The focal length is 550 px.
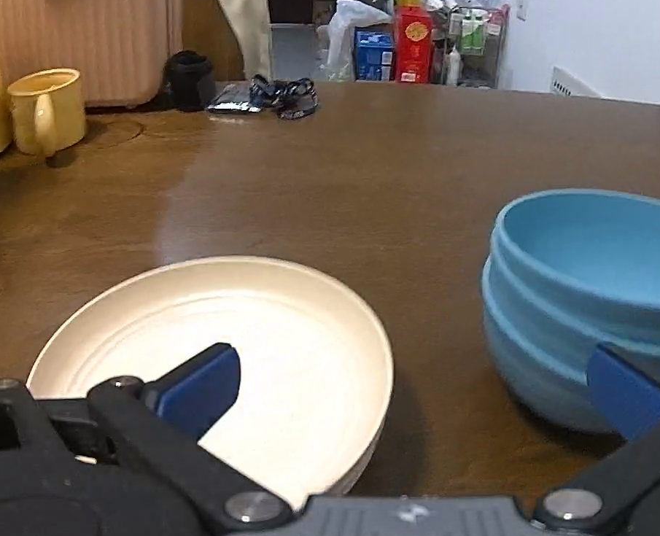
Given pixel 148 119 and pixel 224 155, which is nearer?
pixel 224 155

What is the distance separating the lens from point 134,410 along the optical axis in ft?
0.296

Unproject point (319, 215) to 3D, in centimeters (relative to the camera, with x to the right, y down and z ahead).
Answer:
(-1.0, -4.6, 48.3)

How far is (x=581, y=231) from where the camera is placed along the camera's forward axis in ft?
1.066

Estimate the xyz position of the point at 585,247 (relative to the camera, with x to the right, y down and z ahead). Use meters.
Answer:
(0.166, -0.011, 0.327)

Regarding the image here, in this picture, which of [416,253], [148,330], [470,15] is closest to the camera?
[148,330]

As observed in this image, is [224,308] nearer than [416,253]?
Yes

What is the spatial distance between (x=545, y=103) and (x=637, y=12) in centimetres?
70.3

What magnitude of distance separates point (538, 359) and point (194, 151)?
18.34 inches

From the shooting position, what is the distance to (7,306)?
365mm

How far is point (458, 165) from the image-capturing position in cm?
57.6

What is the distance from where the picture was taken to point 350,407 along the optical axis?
0.279m

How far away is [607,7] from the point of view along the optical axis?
1.271 metres

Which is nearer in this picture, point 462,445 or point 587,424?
point 587,424

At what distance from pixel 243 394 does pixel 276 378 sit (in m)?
0.022

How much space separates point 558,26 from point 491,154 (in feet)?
4.348

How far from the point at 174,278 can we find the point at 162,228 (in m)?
0.129

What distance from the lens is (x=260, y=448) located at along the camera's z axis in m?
0.273

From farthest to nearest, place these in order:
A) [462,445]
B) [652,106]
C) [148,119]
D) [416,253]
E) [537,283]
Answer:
1. [652,106]
2. [148,119]
3. [416,253]
4. [462,445]
5. [537,283]

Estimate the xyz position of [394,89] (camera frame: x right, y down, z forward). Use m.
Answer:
(0.095, -0.270, 0.788)

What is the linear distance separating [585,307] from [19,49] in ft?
2.411

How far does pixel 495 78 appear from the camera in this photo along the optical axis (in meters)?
2.232

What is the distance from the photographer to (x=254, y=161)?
56.9cm
